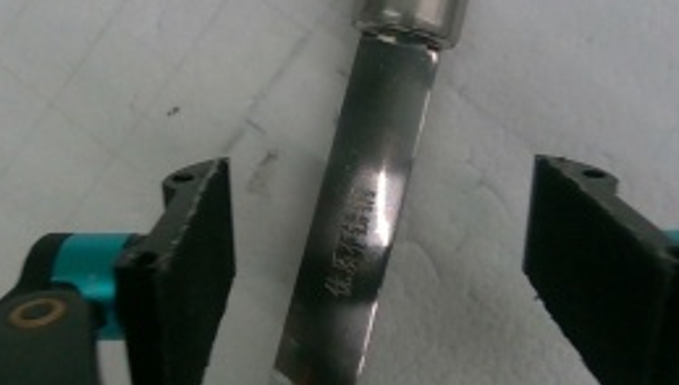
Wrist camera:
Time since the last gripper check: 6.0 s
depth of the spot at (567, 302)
around 3.4 inches
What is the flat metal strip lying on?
It is lying on a pale surface with creases and marks.
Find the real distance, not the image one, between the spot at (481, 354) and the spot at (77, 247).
around 3.3 inches
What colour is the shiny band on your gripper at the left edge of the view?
Teal
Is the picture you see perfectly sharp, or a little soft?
The picture is a little soft and grainy rather than perfectly sharp.
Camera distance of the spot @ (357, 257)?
around 4.4 inches
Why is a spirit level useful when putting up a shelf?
Its bubble shows whether the shelf is truly horizontal.
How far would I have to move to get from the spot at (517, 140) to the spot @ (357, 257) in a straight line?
around 1.7 inches
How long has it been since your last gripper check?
It has been 6.0 seconds since the last gripper check.
